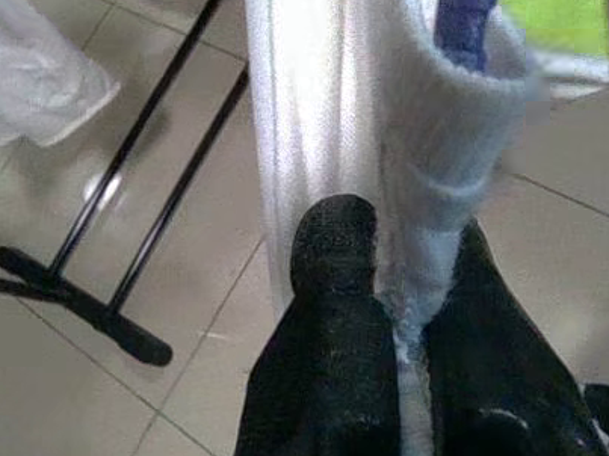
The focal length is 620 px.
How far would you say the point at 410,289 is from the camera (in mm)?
66

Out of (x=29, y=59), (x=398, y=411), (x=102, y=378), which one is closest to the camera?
(x=398, y=411)

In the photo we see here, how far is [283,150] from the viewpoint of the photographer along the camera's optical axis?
0.351 ft

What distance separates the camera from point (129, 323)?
922 millimetres

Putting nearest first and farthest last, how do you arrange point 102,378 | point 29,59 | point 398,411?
point 398,411, point 29,59, point 102,378

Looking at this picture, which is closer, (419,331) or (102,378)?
(419,331)

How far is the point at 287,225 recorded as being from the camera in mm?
104

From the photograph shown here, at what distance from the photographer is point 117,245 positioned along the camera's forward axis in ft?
3.170

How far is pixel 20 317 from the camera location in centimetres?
97.1

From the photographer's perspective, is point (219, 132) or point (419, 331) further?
point (219, 132)

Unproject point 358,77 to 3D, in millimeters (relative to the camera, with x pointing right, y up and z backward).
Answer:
(9, 25, -100)

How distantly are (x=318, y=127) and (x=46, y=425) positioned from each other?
96.1 cm

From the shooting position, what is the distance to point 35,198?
1.027m

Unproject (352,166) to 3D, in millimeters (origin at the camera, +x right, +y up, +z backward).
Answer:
(8, 10, -98)

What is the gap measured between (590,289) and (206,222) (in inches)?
21.40

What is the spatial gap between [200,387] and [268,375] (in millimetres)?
857

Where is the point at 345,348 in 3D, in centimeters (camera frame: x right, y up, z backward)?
(0.4, -1.2, -6.2)

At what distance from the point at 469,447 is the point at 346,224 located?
0.102 ft

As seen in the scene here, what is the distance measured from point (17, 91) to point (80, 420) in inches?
18.90

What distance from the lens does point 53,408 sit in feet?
3.061

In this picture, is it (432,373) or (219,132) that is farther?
(219,132)

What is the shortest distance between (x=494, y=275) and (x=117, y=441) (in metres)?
0.931

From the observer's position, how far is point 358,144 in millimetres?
98
